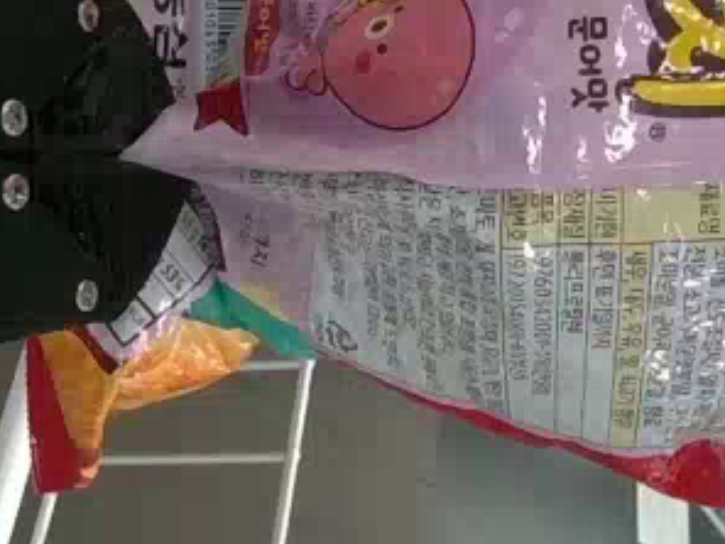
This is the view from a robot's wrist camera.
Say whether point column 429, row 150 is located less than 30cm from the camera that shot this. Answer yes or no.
Yes
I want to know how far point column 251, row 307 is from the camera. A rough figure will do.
19cm
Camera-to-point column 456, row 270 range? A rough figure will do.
15cm
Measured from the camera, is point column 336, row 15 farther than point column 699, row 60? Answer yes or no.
Yes
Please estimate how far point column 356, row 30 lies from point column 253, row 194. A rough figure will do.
3cm
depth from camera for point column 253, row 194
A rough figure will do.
16cm
